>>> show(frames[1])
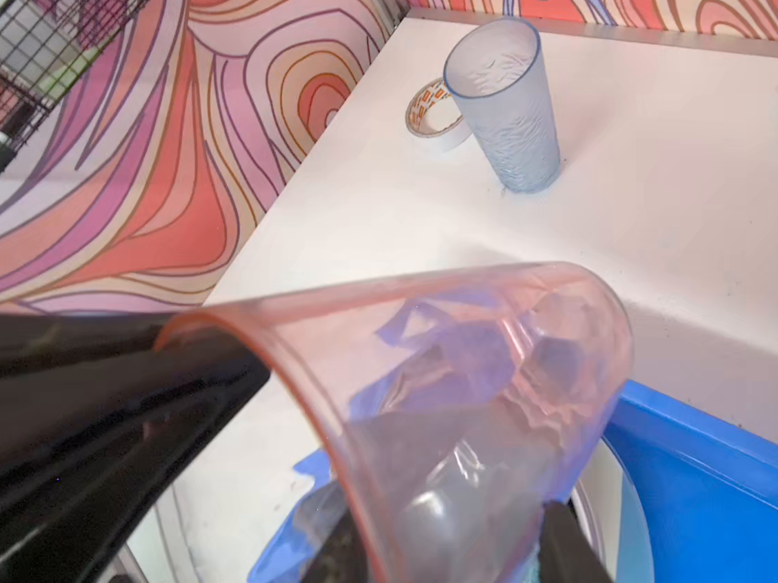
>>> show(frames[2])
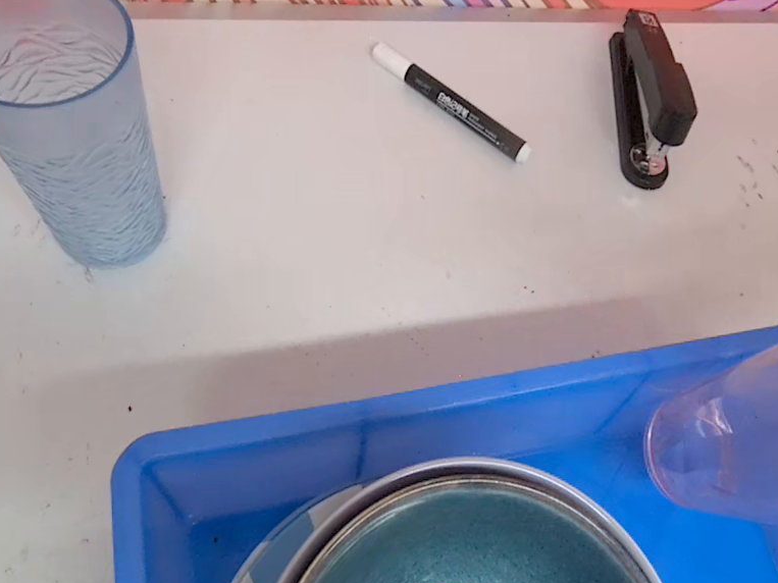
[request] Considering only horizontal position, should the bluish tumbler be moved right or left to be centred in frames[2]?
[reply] right
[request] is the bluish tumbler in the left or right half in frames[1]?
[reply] right
